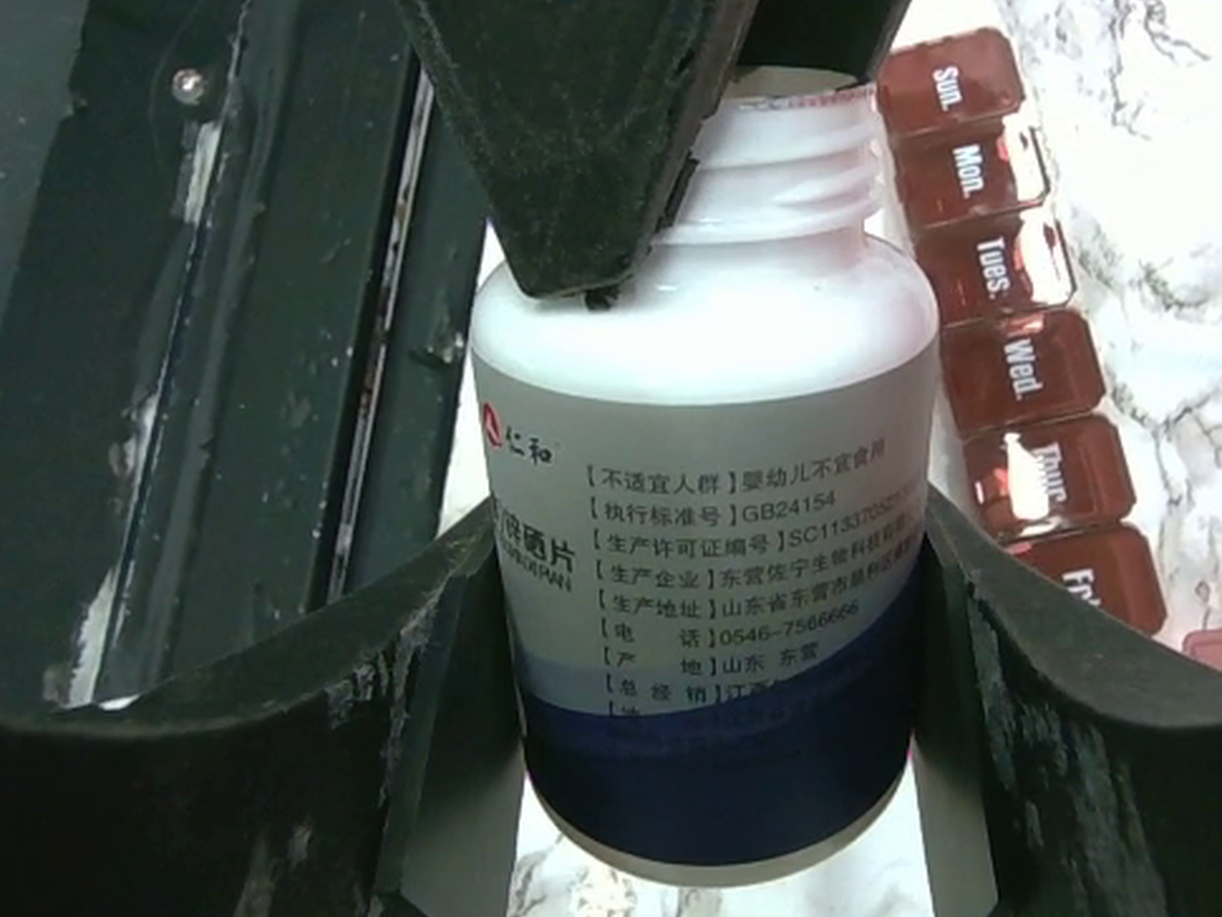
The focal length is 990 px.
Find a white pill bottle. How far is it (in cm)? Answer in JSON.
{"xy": [709, 444], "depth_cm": 8.9}
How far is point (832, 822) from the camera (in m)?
0.111
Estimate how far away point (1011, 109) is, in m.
0.275
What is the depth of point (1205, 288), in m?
0.279
